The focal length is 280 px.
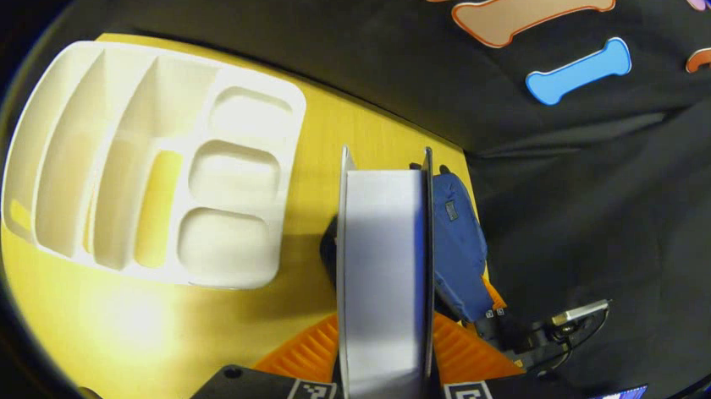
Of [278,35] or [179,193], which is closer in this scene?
[179,193]

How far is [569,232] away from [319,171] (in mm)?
938

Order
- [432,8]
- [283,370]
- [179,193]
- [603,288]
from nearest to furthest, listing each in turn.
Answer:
[283,370]
[179,193]
[432,8]
[603,288]

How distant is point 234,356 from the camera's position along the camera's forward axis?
1.050ft

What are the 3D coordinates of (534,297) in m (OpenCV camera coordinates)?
(0.806, 0.516, 0.968)

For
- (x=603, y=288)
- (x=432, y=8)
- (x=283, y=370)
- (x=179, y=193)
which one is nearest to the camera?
(x=283, y=370)

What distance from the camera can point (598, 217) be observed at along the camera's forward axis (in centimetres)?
67.0

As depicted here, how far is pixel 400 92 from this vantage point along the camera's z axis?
54.1 centimetres

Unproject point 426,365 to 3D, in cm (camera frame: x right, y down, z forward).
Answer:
(2.6, 7.7, 8.8)

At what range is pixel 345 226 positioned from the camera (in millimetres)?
113

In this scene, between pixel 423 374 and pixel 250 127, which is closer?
pixel 423 374

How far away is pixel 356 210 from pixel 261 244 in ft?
0.61

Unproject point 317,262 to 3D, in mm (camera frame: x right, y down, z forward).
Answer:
(-69, 127, 469)

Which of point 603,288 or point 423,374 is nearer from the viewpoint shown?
point 423,374

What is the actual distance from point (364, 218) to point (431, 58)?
0.44m

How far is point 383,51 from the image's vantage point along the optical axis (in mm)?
413

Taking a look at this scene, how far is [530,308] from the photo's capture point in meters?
0.97

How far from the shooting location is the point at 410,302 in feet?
0.33

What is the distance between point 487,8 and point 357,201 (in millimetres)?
398

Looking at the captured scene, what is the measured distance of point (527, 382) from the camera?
0.05 metres

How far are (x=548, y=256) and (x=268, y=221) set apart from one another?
1.12 meters

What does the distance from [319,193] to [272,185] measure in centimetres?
23.1

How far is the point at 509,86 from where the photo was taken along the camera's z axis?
1.446ft
